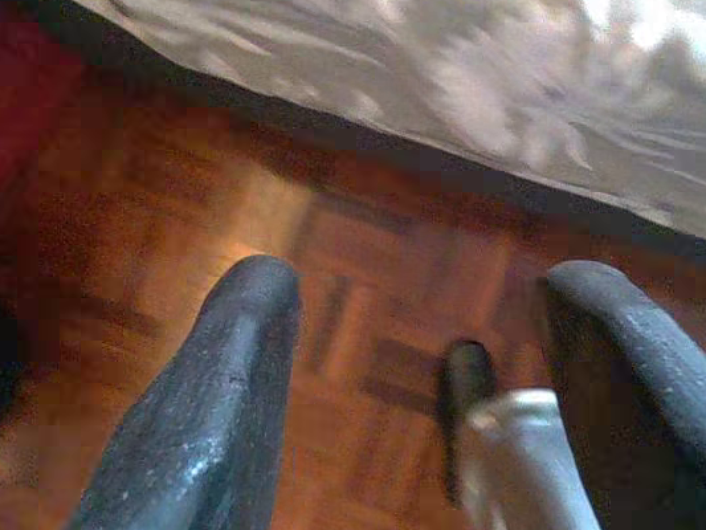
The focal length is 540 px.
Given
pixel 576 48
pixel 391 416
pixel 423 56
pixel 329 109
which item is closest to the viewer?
pixel 576 48

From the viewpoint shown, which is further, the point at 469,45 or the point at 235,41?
the point at 235,41

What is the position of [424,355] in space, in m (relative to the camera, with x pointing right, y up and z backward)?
(0.090, -0.114, -0.674)

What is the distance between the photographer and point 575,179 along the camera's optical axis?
445mm

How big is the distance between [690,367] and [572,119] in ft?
1.16

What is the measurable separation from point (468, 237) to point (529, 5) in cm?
40.1

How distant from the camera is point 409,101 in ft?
1.37

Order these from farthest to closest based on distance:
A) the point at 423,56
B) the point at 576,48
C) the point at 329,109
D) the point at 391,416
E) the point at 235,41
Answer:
the point at 391,416 → the point at 329,109 → the point at 235,41 → the point at 423,56 → the point at 576,48

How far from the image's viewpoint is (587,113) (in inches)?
14.18

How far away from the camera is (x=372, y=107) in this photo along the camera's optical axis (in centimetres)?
45.3

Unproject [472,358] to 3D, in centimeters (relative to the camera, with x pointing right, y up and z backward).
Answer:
(14.7, -11.5, -65.6)

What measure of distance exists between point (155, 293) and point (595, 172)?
0.54 m

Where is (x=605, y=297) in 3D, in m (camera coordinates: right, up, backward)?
(0.038, -0.005, -0.078)

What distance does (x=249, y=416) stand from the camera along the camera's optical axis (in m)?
0.06

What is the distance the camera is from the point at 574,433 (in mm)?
86

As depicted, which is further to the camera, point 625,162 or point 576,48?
point 625,162

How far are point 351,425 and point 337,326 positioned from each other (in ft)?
0.41

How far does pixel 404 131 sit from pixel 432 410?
0.36 metres

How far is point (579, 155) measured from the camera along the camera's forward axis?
411mm

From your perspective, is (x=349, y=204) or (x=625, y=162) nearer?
(x=625, y=162)

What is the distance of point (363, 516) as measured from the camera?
668 millimetres

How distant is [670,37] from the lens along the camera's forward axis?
11.38 inches

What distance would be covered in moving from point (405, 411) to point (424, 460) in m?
0.07
